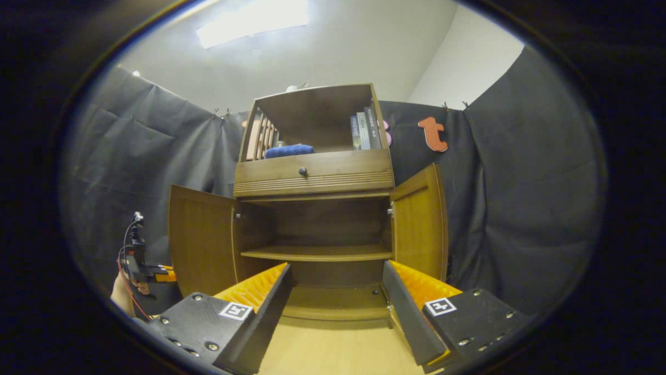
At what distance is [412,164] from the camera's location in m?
0.937

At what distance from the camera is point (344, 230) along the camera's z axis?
32.81 inches

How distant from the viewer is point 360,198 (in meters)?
0.571

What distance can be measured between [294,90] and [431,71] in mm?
2009

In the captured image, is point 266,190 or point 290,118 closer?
point 266,190

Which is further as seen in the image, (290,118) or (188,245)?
(290,118)

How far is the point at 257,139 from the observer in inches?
31.07

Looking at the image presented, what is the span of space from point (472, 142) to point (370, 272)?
3.740 ft

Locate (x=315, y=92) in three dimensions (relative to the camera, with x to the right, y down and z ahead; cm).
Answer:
(-8.5, -53.1, 75.4)

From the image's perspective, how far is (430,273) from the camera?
0.245 m

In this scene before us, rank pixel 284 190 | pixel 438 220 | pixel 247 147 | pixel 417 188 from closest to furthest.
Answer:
1. pixel 438 220
2. pixel 417 188
3. pixel 284 190
4. pixel 247 147

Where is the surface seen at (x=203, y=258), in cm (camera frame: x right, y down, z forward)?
(-36.2, 22.1, 35.6)

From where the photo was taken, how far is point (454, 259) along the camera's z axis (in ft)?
2.479

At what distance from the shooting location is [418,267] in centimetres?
31.0

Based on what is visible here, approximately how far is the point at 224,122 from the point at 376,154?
1.180m

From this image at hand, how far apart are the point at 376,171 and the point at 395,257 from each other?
1.006ft

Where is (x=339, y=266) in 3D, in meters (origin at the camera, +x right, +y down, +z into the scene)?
(0.030, 0.441, 0.794)

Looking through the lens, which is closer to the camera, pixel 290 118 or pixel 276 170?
pixel 276 170

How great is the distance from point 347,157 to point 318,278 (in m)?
0.680

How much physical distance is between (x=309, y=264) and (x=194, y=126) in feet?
3.848

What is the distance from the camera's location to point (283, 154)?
61.5 centimetres

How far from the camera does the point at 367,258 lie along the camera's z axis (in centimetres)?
52.4

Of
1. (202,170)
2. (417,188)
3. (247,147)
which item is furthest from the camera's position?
(202,170)
